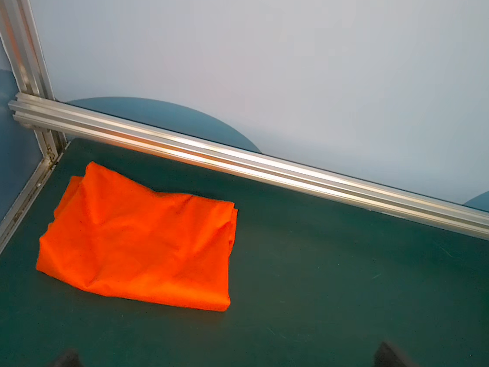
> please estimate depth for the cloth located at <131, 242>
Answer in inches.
About 16.2 in from the camera.
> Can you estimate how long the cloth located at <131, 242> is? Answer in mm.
Looks like 240 mm.
